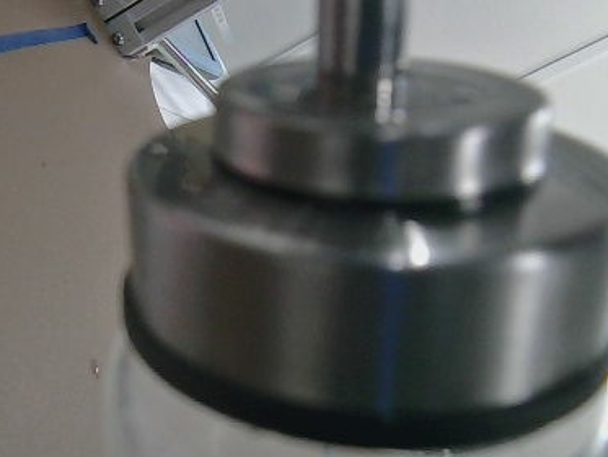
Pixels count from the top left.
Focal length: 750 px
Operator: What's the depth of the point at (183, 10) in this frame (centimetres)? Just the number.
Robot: 58.7
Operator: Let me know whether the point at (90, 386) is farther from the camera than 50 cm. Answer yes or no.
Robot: No.
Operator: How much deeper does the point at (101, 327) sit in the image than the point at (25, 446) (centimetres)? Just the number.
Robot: 9.9
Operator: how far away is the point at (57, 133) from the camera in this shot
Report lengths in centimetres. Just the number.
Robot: 46.8
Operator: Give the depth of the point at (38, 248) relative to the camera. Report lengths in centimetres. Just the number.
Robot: 39.5
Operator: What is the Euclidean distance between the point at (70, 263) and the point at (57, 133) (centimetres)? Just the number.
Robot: 9.7
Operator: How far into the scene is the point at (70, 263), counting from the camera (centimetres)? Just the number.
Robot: 41.9
